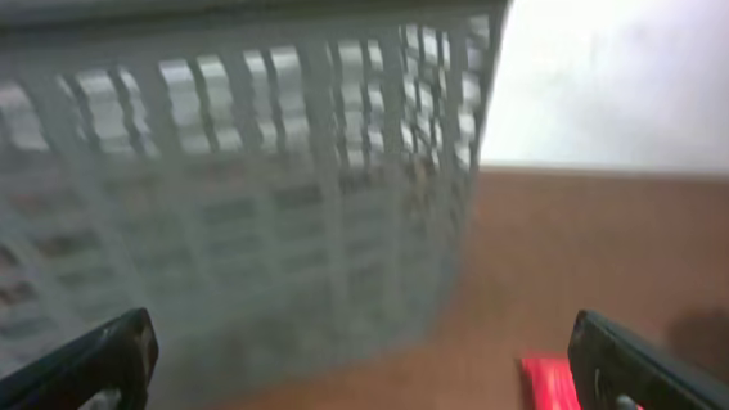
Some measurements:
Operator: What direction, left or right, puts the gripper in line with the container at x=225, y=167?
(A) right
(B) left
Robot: (B)
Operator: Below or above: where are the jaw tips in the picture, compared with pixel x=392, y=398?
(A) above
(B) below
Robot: (A)
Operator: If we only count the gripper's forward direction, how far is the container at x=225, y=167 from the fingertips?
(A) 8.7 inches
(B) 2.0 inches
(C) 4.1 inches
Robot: (C)
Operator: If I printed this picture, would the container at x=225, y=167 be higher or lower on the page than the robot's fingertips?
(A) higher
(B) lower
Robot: (A)
